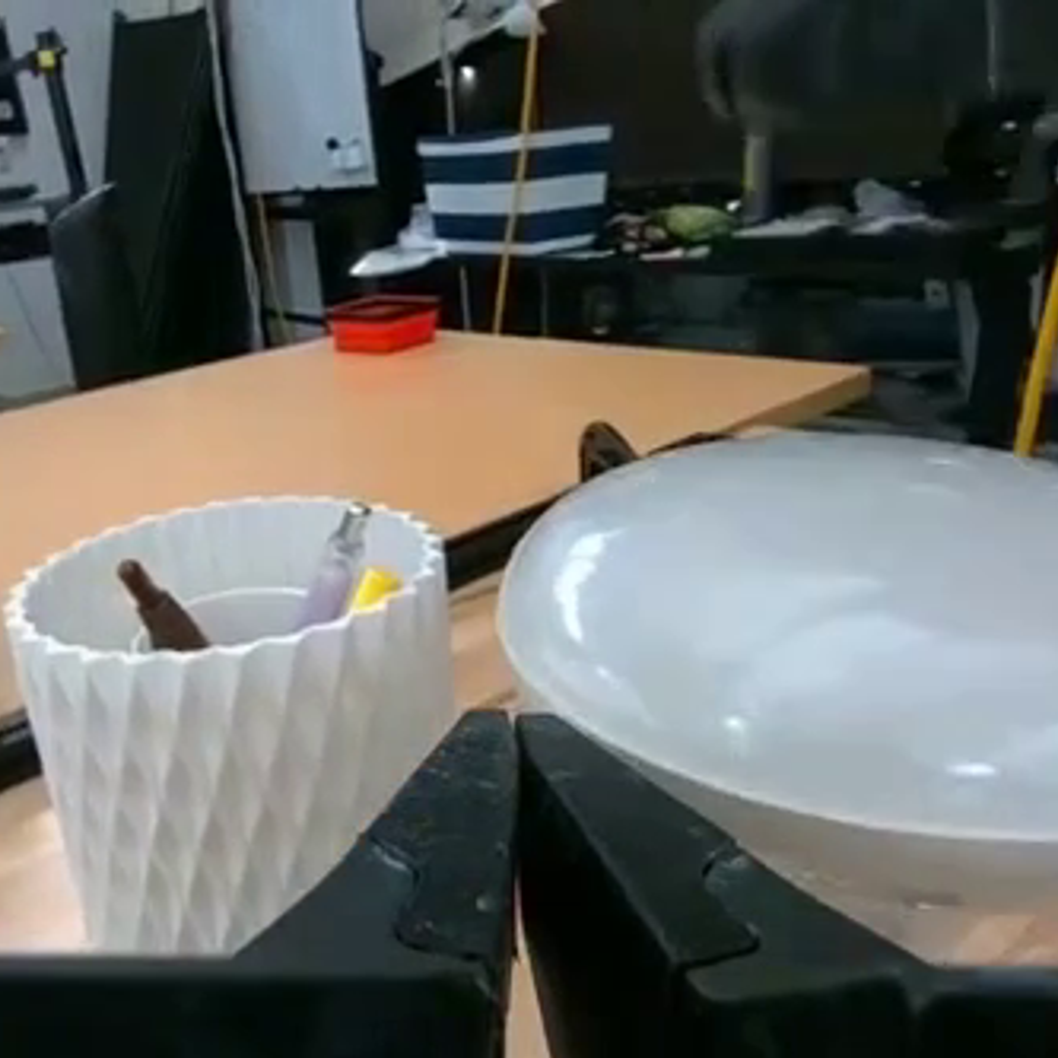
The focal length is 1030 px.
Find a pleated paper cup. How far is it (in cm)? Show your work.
Location: (233, 751)
Endpoints: (43, 769), (448, 675)
Size in pixels = √((448 − 43)² + (769 − 675)²) = 416 px
Actual size ≈ 11.3 cm
Distance from the camera = focal length × actual size / size in pixels = 1030 × 11.3 / 416 = 28.0 cm
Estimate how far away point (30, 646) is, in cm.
26.3
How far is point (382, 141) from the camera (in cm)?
379.1
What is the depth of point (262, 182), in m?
4.043
